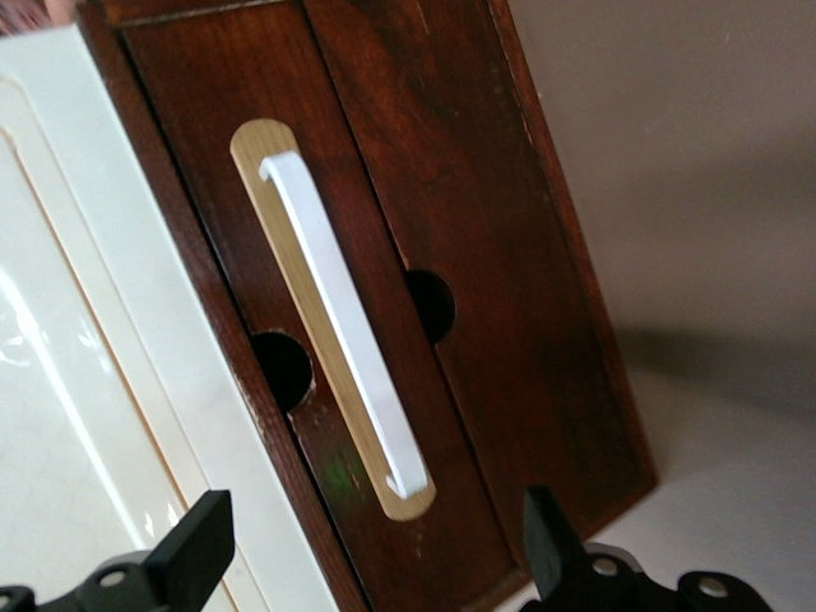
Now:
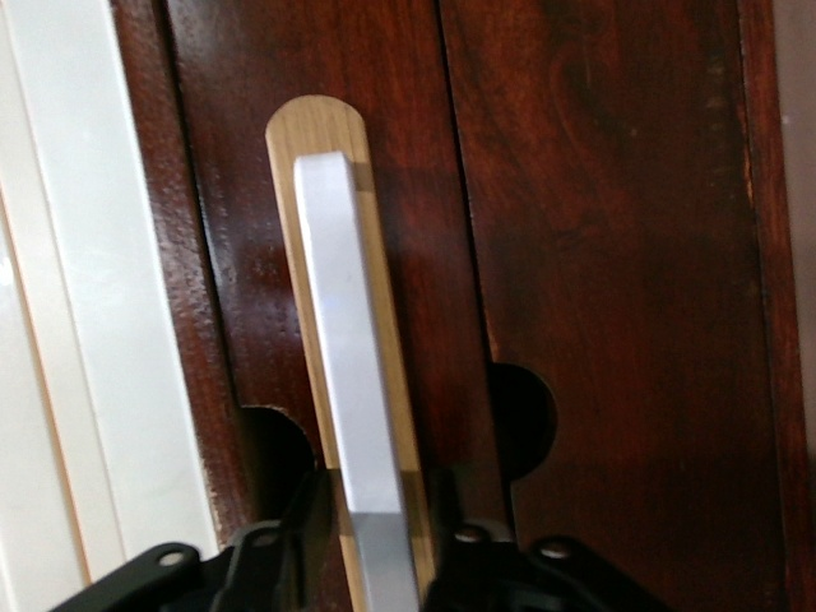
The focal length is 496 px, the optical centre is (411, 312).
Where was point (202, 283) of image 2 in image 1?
[208, 258]
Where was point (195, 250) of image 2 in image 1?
[199, 235]
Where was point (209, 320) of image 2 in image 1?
[219, 280]
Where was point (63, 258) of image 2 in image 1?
[103, 258]
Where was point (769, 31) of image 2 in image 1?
[516, 45]
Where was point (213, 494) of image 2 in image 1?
[247, 397]
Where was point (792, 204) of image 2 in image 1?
[554, 142]
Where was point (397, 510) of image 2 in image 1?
[374, 361]
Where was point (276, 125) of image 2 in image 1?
[236, 142]
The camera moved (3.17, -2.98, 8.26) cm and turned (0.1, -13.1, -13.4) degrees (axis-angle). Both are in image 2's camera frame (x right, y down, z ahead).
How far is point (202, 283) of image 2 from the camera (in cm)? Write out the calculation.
In image 1: (208, 258)
Lens distortion: small
Corrected for the turn = (208, 258) rotated by (-0.1, 13.1, 13.4) degrees = (347, 232)
Shift in x = 347 − 202 = 145 px
Pixels from centre = 347 − 411 = -64 px
Depth = (focal length × move right − pixels from centre × move ahead) / shift = (496 × 3.17 − (-64) × 8.26) / 145 = (1572.32 − (-528.64)) / 145 = 2100.96 / 145 = 14.5 cm
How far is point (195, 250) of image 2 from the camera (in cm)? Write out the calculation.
In image 1: (199, 235)
Lens distortion: small
Corrected for the turn = (199, 235) rotated by (-0.1, 13.1, 13.4) degrees = (344, 209)
Shift in x = 344 − 195 = 149 px
Pixels from centre = 344 − 411 = -67 px
Depth = (focal length × move right − pixels from centre × move ahead) / shift = (496 × 3.17 − (-67) × 8.26) / 149 = (1572.32 − (-553.42)) / 149 = 2125.74 / 149 = 14.3 cm
